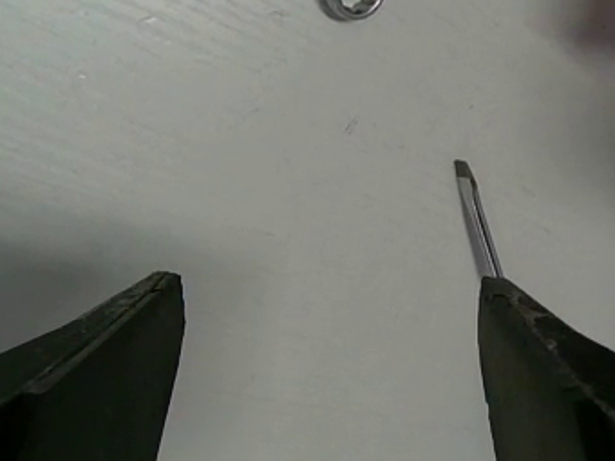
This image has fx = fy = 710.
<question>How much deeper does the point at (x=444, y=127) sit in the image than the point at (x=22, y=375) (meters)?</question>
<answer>0.191 meters</answer>
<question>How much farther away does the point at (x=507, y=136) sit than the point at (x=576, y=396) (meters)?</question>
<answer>0.219 meters</answer>
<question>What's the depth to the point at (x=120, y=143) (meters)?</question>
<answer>0.224 meters</answer>
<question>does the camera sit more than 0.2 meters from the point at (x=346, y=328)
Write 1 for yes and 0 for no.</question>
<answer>1</answer>
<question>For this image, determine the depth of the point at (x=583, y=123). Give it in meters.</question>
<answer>0.322 meters</answer>
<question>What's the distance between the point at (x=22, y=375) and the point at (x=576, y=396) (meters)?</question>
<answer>0.069 meters</answer>
